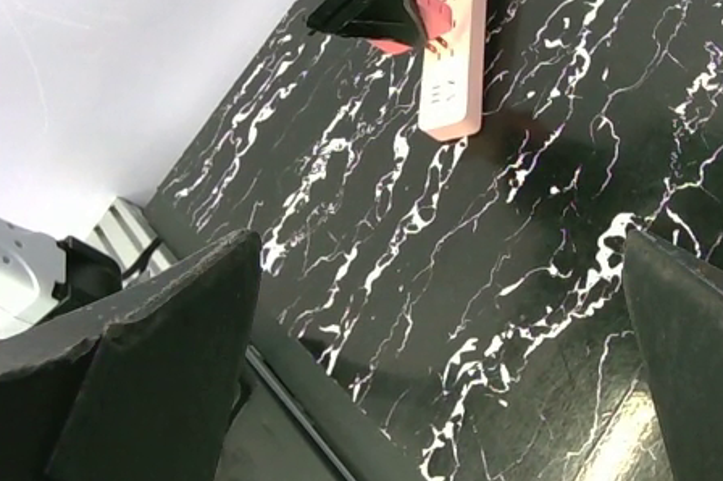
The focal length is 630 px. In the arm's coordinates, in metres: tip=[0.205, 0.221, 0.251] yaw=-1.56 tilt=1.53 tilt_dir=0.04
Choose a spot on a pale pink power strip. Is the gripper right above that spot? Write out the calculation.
Pale pink power strip: pixel (452, 60)
Spot straight below the gripper: (705, 449)
Error right in the picture: about -0.113 m
Error up in the picture: about 0.296 m
Picture right, in the arm's axes = (cos(yaw), sin(yaw)) = (cos(-1.56), sin(-1.56)) = (0.011, -1.000)
Picture up, in the arm's axes = (-sin(yaw), cos(yaw)) = (1.000, 0.011)
Move = error right * picture right + error up * picture up = -0.113 * (0.011, -1.000) + 0.296 * (1.000, 0.011) = (0.295, 0.116) m
Goal = tip + move = (0.205, 0.221) + (0.295, 0.116) = (0.500, 0.337) m
Length of the move = sqrt(0.295^2 + 0.116^2) = 0.317 m
Lined up (within 0.02 m)? 0.317 >= 0.02, so no
